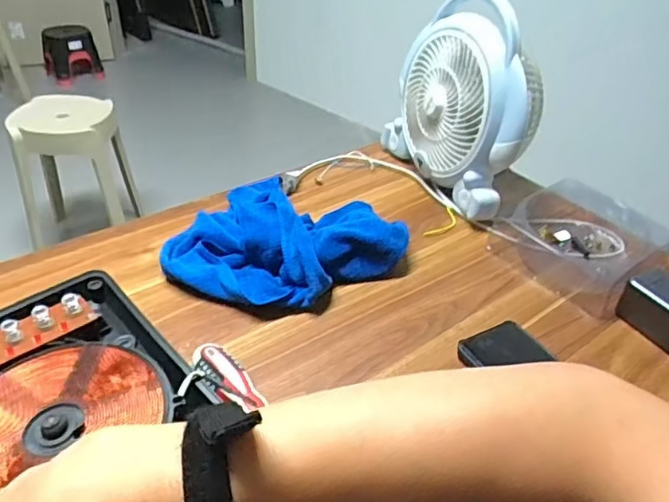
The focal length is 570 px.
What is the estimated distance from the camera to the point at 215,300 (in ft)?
2.04

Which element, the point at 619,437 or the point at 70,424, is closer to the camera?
the point at 619,437

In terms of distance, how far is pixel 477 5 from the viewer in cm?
75.2

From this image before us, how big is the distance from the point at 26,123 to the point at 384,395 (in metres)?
1.65

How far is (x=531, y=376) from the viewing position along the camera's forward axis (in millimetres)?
269

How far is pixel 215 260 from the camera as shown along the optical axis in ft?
2.14

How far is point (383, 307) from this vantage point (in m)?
0.63

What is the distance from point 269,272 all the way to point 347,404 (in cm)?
39.0

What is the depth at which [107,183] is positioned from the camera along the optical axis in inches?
66.47

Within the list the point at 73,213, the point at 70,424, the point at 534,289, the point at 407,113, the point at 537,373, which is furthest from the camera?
the point at 73,213

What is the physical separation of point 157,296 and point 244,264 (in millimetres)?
101

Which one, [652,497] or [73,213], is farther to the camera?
[73,213]

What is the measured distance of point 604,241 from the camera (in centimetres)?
74.6

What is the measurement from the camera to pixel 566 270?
2.231 ft

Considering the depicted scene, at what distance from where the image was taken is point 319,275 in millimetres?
608

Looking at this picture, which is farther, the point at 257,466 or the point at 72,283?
the point at 72,283

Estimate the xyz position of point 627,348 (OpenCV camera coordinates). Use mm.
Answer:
(305, 101, 579)

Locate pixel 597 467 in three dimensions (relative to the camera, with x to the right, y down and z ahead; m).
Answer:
(0.112, 0.092, 0.238)

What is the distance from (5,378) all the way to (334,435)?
32.7cm

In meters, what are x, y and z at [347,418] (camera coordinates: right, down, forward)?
(0.006, 0.075, 0.253)

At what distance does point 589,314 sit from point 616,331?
0.185ft

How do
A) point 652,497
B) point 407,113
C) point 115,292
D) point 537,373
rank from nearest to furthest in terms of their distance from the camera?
point 652,497 → point 537,373 → point 115,292 → point 407,113

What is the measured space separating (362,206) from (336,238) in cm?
11.5
